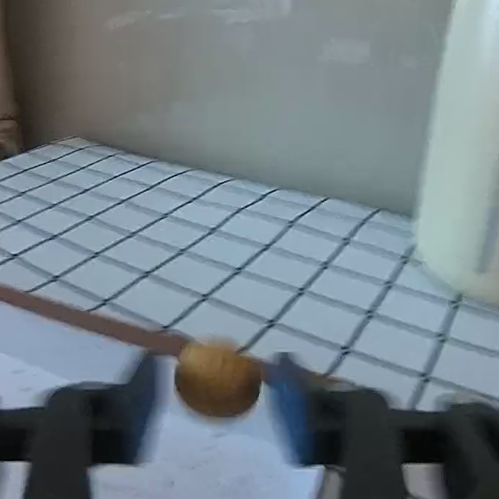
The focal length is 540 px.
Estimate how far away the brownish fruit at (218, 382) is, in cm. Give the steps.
Real size ≈ 1.9 cm
Edges: (218, 342), (218, 417)
Size in the image = 417 − 342 = 75 px
Depth = focal length × real size / size in the image = 540 × 1.9 / 75 = 13.7 cm
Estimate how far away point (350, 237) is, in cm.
42.1
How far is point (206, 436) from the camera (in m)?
0.23
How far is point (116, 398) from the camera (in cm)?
9.8
